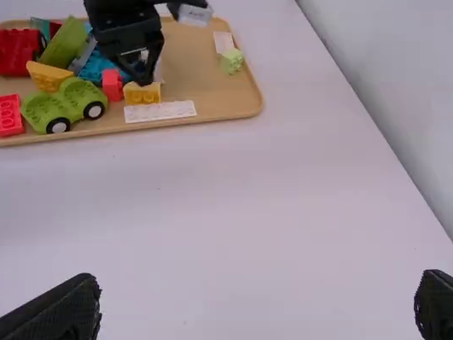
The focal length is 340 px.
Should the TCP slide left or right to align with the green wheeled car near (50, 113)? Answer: Left.
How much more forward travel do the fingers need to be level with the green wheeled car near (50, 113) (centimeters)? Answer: 32.4 centimeters.
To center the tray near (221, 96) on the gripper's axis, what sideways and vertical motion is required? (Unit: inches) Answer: Left 2.3 inches, down 2.1 inches.
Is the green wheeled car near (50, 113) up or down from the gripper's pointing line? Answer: Down.
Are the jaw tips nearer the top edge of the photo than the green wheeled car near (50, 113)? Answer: No.
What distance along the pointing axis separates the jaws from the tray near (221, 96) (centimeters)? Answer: 44.1 centimeters.
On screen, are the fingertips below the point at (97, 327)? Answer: No.
